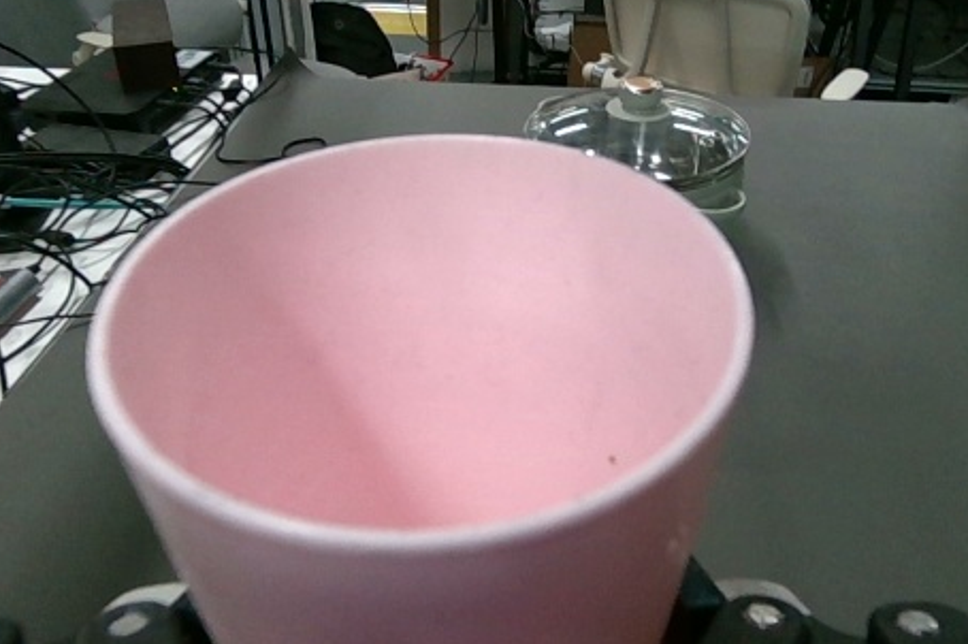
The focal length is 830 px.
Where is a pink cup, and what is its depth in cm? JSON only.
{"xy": [414, 380], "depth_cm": 14.9}
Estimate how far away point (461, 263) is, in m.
0.140
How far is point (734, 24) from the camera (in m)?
1.538
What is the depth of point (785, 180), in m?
1.092
